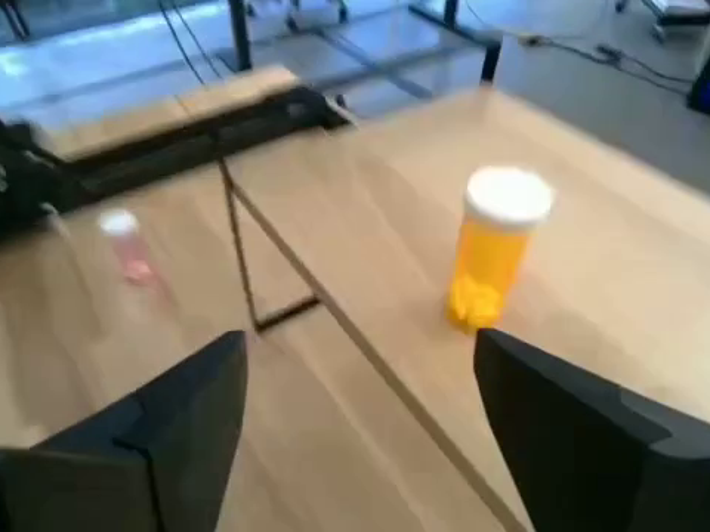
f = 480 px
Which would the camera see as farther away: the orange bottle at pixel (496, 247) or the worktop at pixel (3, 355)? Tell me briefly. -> The worktop lies farther out.
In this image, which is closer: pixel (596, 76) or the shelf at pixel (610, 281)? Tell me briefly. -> The shelf at pixel (610, 281), it seems.
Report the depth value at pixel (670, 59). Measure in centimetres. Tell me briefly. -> 263.4 centimetres.
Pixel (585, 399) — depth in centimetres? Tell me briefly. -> I'd estimate 7.3 centimetres.
